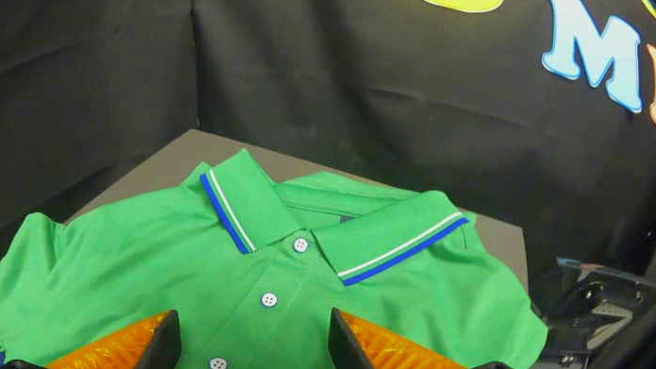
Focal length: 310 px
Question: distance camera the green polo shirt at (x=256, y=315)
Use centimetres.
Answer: Estimated at 16.2 cm.

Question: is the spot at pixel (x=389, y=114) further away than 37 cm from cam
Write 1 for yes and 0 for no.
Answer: 1

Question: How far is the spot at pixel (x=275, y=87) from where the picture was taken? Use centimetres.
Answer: About 75.9 cm.

